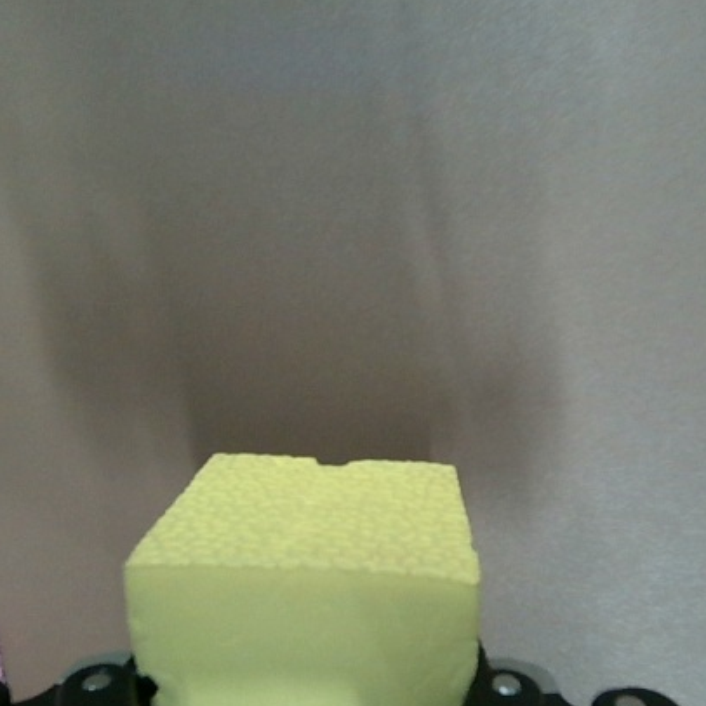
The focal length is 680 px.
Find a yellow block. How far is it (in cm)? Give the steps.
Location: (303, 592)
Opposite edges: (129, 627), (477, 627)
Apparent size = 477 − 129 = 348 px
Physical size ≈ 5.9 cm
Depth = focal length × physical size / apparent size = 680 × 5.9 / 348 = 11.5 cm
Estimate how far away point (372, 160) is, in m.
0.18
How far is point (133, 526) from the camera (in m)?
0.21
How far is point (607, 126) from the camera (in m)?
0.17
